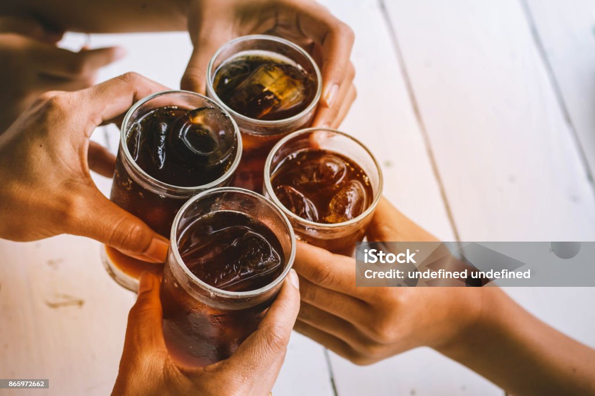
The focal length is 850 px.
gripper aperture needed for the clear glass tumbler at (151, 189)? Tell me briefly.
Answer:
Edge to edge, the clear glass tumbler at (151, 189) spans 6.9 cm.
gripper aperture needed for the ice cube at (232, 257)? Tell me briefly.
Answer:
Edge to edge, the ice cube at (232, 257) spans 3.5 cm.
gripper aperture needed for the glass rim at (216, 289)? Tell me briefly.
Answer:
Edge to edge, the glass rim at (216, 289) spans 6.9 cm.
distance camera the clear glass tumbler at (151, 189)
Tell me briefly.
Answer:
The clear glass tumbler at (151, 189) has a depth from the camera of 50.2 cm.
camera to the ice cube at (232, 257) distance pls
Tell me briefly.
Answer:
The z-distance from the camera to the ice cube at (232, 257) is 49.1 cm.
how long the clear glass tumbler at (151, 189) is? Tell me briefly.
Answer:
Lengthwise, the clear glass tumbler at (151, 189) comes in at around 12.4 cm.
